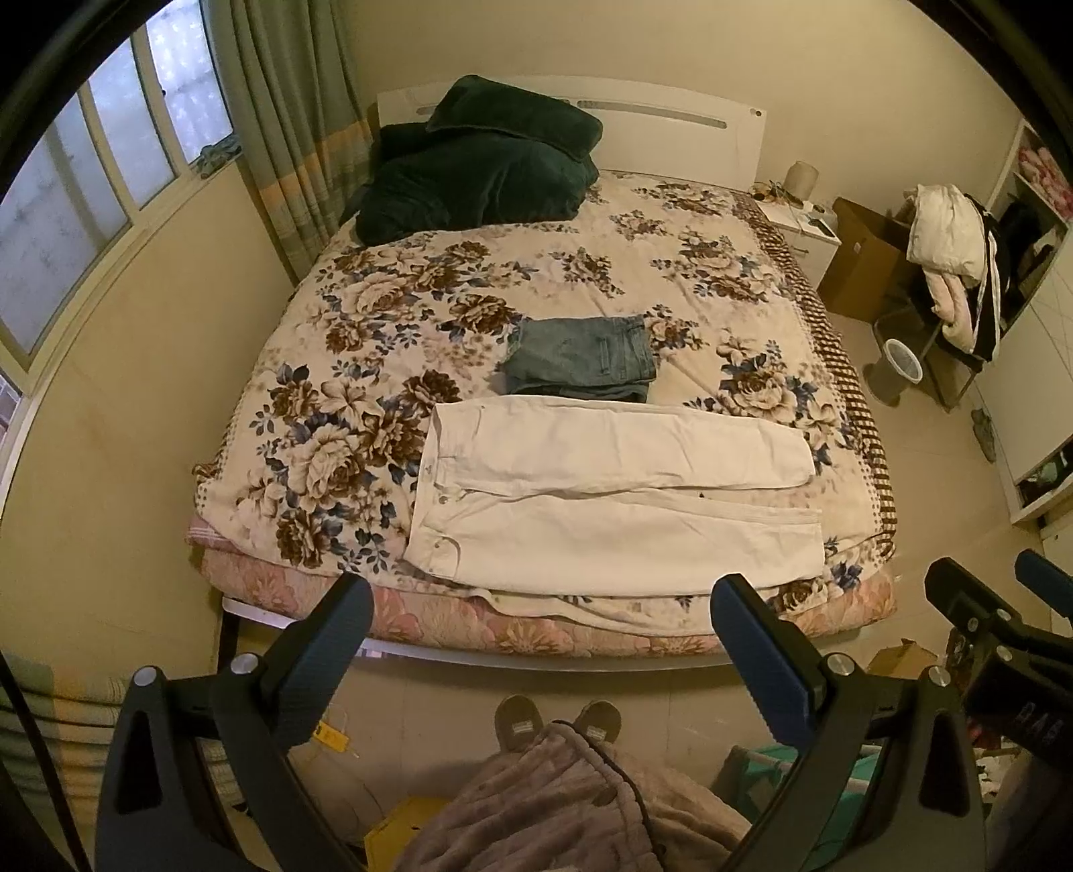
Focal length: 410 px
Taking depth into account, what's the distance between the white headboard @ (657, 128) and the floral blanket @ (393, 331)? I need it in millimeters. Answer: 909
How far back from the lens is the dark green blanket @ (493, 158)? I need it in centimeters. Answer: 70.1
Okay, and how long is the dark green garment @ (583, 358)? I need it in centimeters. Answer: 19.1
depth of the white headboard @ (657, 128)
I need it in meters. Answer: 0.833
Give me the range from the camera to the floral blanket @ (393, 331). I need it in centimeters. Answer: 61.8
